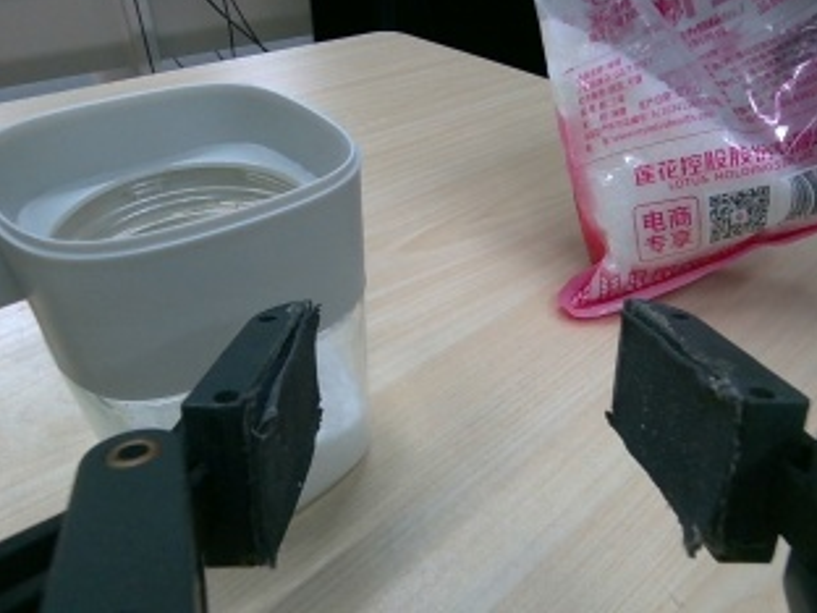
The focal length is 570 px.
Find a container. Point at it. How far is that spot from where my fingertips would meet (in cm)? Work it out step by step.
Where the fingertips would meet: pixel (472, 336), depth ≈ 11.4 cm
Container: pixel (171, 247), depth ≈ 10.1 cm
Forward = object depth - fingertip depth = 10.1 - 11.4 = -1.3 cm
Right of the fingertips ≈ -5.5 cm
Down from the fingertips ≈ -1.7 cm
Distance = sqrt(forward^2 + right^2 + down^2) = sqrt((-1.3)^2 + (-5.5)^2 + (-1.7)^2) = 5.9 cm
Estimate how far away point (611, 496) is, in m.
0.18
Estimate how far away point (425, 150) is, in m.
0.38
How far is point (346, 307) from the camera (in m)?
0.14
